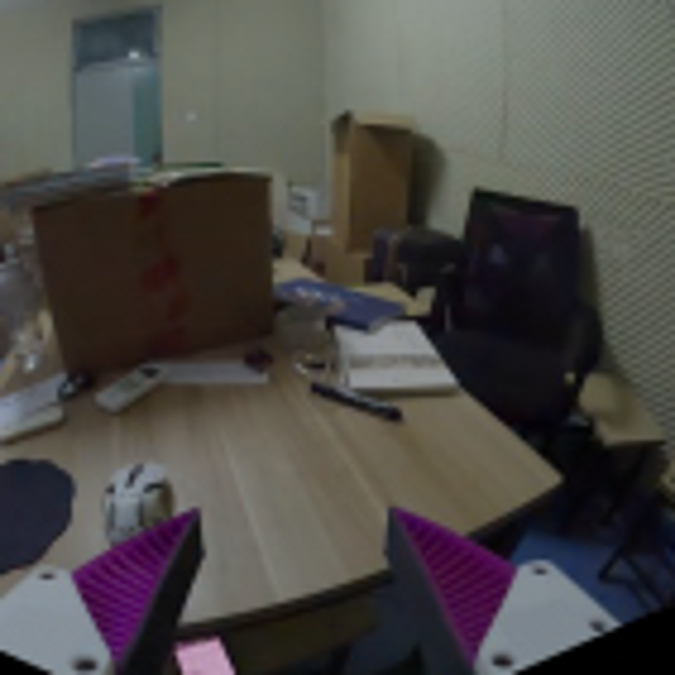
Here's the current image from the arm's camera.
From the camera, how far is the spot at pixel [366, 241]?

2387 millimetres

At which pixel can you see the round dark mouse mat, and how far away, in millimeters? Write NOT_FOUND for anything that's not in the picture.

[2, 519], 339 millimetres

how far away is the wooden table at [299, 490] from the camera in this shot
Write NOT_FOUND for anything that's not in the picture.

456 millimetres

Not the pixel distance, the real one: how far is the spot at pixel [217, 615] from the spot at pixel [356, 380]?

414 millimetres

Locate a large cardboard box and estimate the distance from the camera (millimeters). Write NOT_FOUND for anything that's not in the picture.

[155, 275], 655 millimetres

